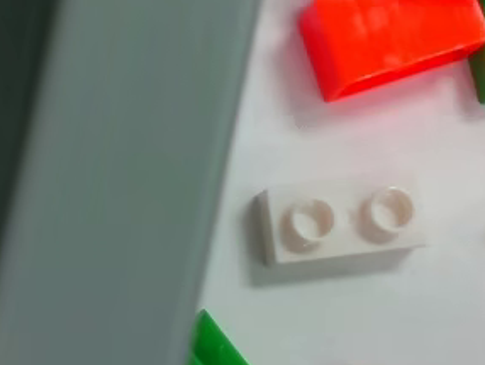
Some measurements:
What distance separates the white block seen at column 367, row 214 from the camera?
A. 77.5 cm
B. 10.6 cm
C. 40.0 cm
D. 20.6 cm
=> D
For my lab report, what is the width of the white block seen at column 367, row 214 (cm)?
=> 1.5 cm
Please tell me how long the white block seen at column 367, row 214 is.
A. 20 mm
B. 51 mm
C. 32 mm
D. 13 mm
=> C
